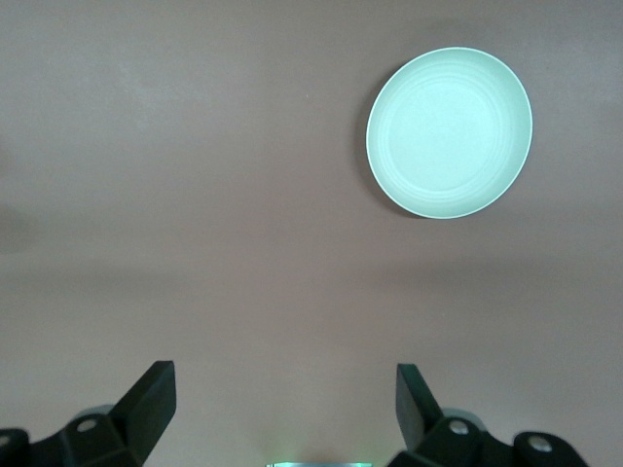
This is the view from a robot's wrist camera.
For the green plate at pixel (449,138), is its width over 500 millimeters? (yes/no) no
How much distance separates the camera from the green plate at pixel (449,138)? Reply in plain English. The green plate at pixel (449,138) is at a depth of 52.3 centimeters.
